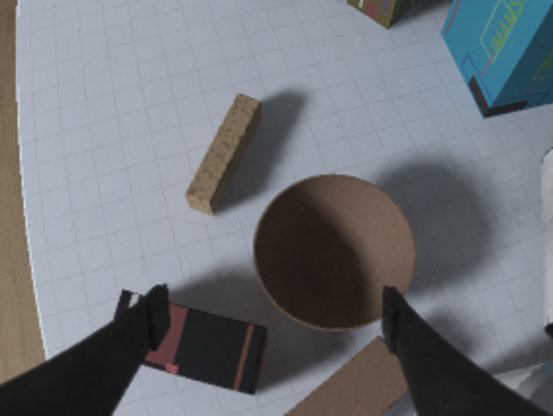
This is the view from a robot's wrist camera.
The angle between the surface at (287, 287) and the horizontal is 53 deg.
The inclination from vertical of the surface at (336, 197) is 29 deg.
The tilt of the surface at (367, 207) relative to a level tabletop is 61 deg.
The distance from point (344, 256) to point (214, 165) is 9.0 cm.
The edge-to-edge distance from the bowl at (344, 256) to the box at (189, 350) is 1.1 cm.
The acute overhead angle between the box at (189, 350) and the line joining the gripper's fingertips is 12 deg.
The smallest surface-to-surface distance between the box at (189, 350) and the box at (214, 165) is 6.0 cm.
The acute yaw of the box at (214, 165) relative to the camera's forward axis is 23 deg.
